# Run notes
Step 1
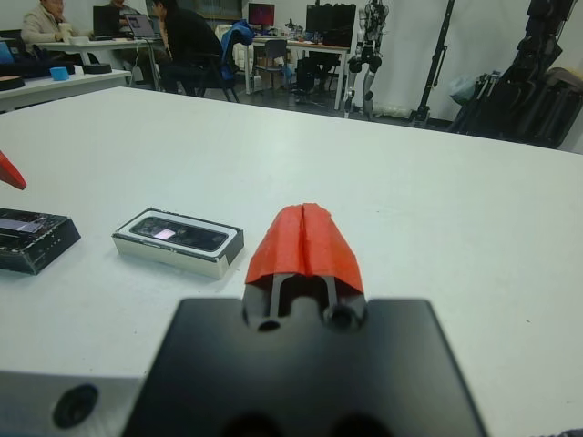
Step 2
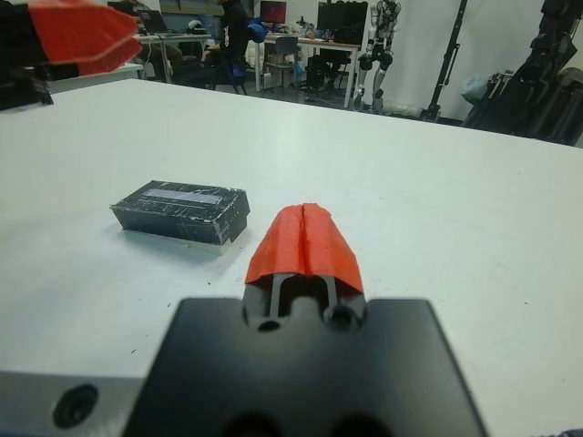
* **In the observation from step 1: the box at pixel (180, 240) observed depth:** 241 mm
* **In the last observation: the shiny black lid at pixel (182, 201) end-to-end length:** 120 mm
